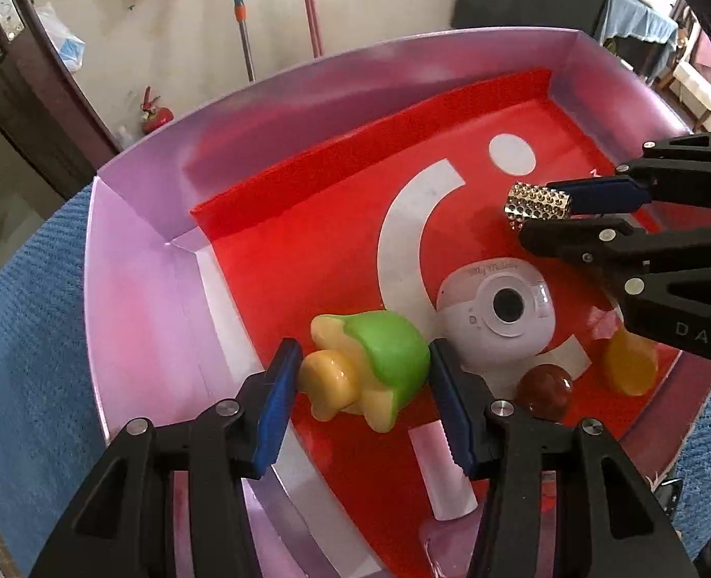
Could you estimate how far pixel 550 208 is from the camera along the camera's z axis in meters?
0.125

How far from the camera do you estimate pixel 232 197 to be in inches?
5.34

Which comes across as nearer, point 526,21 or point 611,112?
point 611,112

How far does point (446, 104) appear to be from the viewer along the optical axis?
0.152 meters

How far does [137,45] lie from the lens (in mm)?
598

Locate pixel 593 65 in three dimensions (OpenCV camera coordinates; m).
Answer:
(0.169, -0.154, 0.133)

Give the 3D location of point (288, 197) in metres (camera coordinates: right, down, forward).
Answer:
(-0.034, -0.046, 0.152)

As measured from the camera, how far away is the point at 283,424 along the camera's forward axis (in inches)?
3.56

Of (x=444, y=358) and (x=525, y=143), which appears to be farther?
(x=525, y=143)

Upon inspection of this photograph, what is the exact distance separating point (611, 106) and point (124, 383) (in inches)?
12.11

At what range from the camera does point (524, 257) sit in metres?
0.145

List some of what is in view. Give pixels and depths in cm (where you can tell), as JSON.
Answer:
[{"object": "white tube", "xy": [443, 473], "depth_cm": 10.1}, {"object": "brown ball", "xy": [544, 391], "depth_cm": 10.3}, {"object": "red floor", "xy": [314, 226], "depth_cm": 15.5}, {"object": "blue textured cloth", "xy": [32, 329]}]

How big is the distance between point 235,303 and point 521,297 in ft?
0.420

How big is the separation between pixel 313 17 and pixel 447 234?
1.028 meters

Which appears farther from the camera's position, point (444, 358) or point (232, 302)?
point (232, 302)

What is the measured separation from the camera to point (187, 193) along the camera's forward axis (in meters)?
0.135

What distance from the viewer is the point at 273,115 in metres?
0.122

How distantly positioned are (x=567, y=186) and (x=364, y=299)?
11.4 cm
